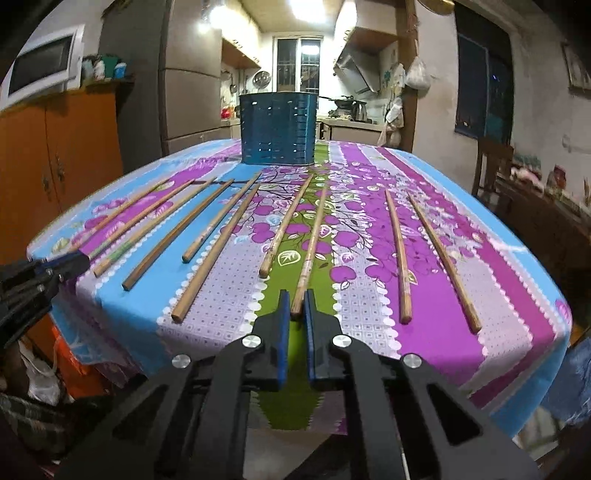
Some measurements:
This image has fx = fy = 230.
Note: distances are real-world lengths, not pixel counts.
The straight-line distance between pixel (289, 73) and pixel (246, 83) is 703 millimeters.
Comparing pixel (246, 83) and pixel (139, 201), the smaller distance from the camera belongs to pixel (139, 201).
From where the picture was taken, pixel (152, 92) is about 695 millimeters away.
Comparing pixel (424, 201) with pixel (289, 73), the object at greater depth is pixel (289, 73).
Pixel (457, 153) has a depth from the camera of 1339 millimeters.
